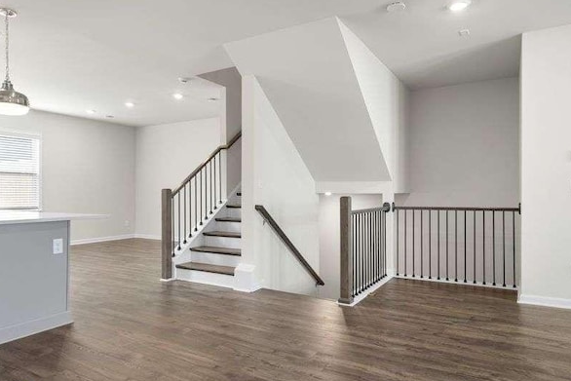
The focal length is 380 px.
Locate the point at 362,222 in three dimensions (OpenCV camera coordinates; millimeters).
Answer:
(941, 391, 4664)

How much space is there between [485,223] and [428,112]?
1938 mm

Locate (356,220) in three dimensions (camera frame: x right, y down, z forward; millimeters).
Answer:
(809, 346, 4395)

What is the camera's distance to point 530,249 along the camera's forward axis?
3.97 metres

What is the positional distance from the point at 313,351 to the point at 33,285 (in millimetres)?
2360

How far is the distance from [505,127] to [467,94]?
74 cm

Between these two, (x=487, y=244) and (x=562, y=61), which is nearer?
(x=562, y=61)

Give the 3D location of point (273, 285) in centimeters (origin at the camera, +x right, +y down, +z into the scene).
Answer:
(-16, 122, 495)

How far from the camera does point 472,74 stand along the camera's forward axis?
5.36m

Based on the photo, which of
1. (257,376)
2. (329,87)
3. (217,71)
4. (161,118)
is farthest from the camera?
(161,118)

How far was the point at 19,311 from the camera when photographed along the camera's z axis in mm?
3094

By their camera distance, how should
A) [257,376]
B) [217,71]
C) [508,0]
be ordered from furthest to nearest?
[217,71] → [508,0] → [257,376]

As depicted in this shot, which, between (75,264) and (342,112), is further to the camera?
(75,264)

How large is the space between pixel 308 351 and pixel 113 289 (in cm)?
286

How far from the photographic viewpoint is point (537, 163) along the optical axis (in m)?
3.93

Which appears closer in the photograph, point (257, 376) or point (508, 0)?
point (257, 376)

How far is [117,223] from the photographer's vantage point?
9.34m

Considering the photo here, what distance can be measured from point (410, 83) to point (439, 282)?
2.94 metres

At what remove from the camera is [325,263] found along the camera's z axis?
7.81m

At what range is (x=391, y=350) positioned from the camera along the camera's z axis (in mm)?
2818

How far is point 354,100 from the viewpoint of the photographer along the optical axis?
442cm

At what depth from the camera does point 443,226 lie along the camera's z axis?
617 cm

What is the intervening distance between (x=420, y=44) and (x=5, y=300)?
15.2ft
